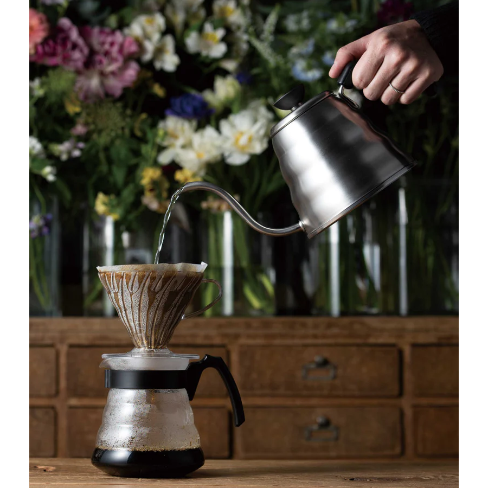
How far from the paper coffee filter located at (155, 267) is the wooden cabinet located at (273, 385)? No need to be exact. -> 880 mm
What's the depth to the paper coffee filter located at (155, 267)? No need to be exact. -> 1047 mm
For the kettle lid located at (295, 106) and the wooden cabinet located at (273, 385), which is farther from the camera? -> the wooden cabinet
